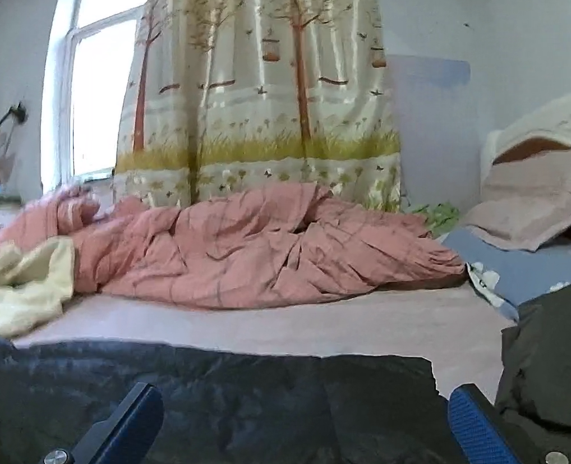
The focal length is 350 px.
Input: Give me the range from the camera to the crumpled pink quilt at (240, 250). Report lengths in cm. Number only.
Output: 75.3
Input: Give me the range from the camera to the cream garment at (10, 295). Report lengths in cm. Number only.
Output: 58.0
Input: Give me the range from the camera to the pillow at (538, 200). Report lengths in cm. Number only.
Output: 72.1
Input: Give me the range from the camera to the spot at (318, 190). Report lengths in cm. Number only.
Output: 95.4
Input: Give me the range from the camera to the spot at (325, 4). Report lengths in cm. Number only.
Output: 129.3
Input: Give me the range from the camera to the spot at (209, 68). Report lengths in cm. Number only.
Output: 136.9
